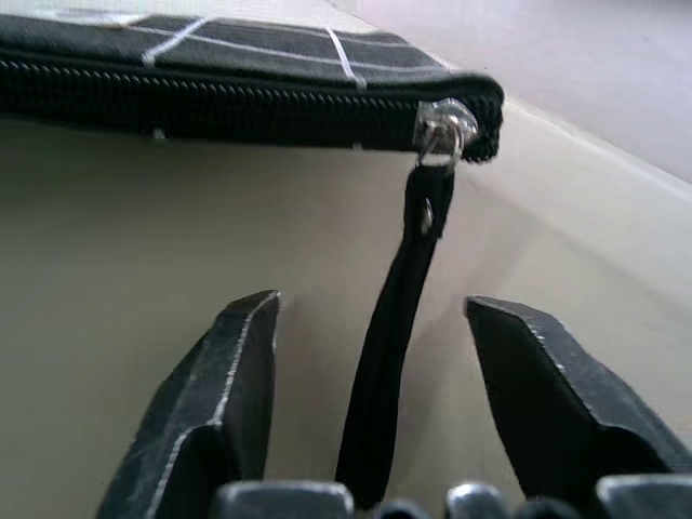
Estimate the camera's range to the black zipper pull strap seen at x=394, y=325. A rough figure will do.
10 centimetres
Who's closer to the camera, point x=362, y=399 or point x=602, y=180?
point x=362, y=399
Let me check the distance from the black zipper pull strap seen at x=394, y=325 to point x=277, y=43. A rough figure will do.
8 centimetres
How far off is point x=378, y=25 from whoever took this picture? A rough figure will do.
22 centimetres
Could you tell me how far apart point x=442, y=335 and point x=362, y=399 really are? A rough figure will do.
3 centimetres
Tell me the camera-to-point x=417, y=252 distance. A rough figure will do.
10 centimetres
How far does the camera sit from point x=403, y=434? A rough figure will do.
9 centimetres
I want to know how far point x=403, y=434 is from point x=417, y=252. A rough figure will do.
4 centimetres
